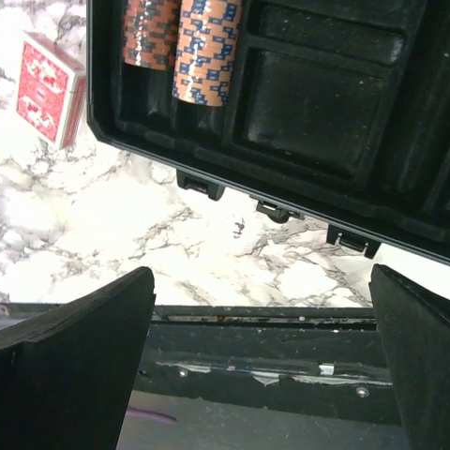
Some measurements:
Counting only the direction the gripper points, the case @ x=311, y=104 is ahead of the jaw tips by 15.1cm.
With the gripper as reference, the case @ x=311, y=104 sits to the right.
